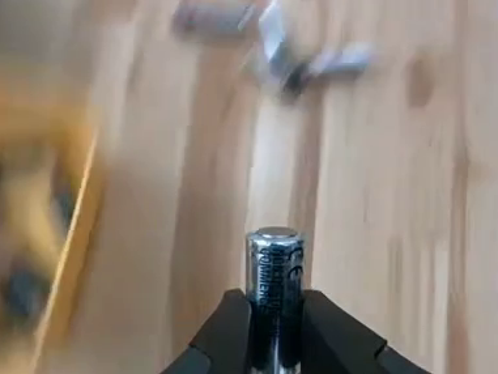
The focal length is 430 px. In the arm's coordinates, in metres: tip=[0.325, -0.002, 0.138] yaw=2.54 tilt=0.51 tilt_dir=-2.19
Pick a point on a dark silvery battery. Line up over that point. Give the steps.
Dark silvery battery: at (275, 283)
Spot straight below the gripper: (280, 313)
Gap right in the image ≈ -0.002 m
Gap up in the image ≈ 0.007 m
Image right, in the arm's axes = (cos(yaw), sin(yaw)) = (cos(2.54), sin(2.54)) = (-0.824, 0.566)
Image up, in the arm's axes = (-sin(yaw), cos(yaw)) = (-0.566, -0.824)
Move = gap right × image right + gap up × image up = -0.002 × (-0.824, 0.566) + 0.007 × (-0.566, -0.824) = (-0.002, -0.007) m
Goal = tip + move = (0.325, -0.002) + (-0.002, -0.007) = (0.323, -0.009) m
Distance to move = √((-0.002)² + (-0.007)²) = 0.007 m
Lined up to begin with (within 0.02 m)? 0.007 < 0.02, so yes
